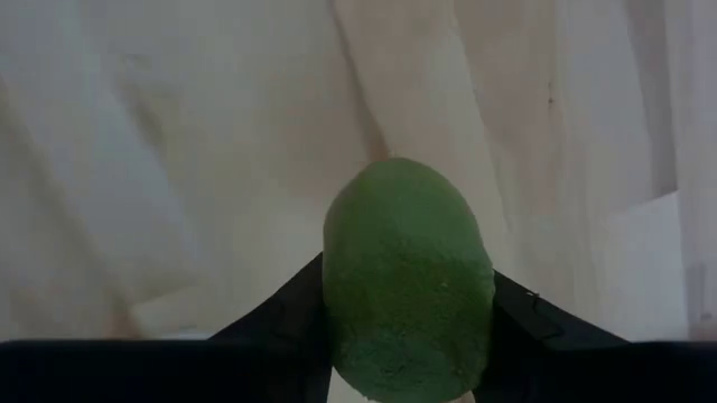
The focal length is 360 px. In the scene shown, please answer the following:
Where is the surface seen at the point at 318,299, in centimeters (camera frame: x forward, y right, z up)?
(7.6, -0.9, -2.0)

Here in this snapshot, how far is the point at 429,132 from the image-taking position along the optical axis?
6.17 inches

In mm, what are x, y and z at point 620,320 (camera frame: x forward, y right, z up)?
(195, 138, -63)

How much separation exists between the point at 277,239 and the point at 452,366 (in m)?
0.107

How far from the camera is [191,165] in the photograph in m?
0.150

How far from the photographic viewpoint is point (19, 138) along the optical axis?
5.55 inches

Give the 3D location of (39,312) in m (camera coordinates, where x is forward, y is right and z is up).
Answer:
(0.161, -0.144, -0.049)

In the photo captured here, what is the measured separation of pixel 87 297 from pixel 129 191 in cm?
5.4

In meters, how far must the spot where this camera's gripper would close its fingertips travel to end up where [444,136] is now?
0.072

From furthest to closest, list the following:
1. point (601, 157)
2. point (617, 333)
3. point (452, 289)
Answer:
point (617, 333)
point (601, 157)
point (452, 289)

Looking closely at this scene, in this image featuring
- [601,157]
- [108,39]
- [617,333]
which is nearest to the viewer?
[108,39]

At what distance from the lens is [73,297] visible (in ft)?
0.526

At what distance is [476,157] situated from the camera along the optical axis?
6.37 inches

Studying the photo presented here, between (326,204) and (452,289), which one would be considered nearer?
(452,289)

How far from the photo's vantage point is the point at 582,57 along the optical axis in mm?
155

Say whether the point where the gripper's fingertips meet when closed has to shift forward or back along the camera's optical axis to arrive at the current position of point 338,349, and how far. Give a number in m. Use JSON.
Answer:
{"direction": "back", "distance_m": 0.034}

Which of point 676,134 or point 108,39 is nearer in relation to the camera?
point 108,39

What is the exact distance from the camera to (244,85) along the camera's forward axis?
14.4 cm

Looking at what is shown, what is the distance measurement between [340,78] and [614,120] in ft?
0.409

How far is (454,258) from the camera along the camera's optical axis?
7.2 cm

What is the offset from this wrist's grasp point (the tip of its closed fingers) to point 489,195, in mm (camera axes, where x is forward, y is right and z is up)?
(58, 47, 22)

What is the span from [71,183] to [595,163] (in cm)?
22.8

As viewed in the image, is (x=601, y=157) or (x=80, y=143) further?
(x=601, y=157)

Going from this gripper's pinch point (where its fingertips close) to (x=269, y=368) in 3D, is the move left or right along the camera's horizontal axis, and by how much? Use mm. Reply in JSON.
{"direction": "left", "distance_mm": 23}

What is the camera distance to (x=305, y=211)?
0.161m

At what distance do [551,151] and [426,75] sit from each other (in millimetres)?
68

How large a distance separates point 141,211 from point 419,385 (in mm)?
136
